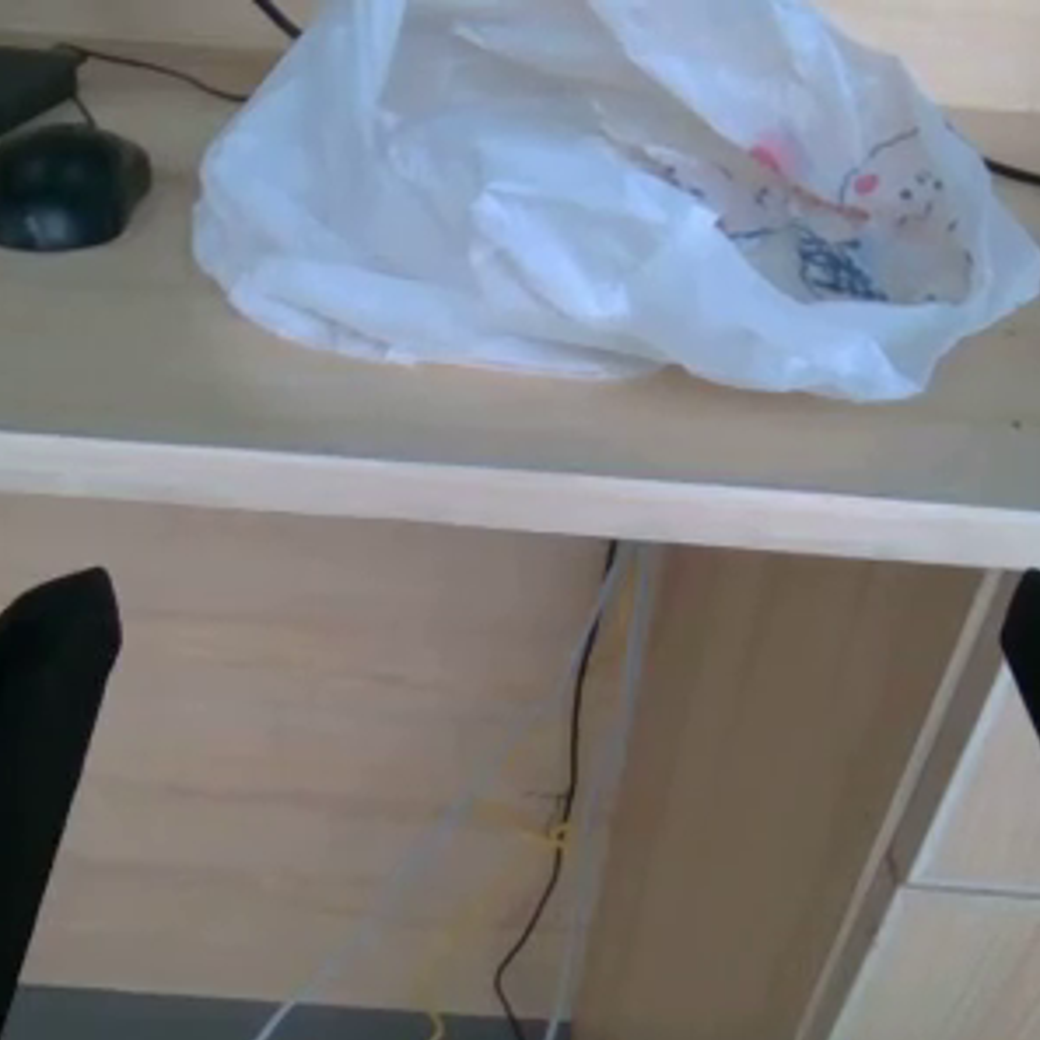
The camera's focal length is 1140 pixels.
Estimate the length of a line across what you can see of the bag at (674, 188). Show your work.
Physical span ≈ 27.4 cm
Edges: (208, 150), (1014, 216)
Span in pixels = √((1014 − 208)² + (216 − 150)²) = 809 px
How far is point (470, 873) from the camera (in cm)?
103.9
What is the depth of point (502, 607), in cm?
87.0
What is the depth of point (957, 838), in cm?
38.0
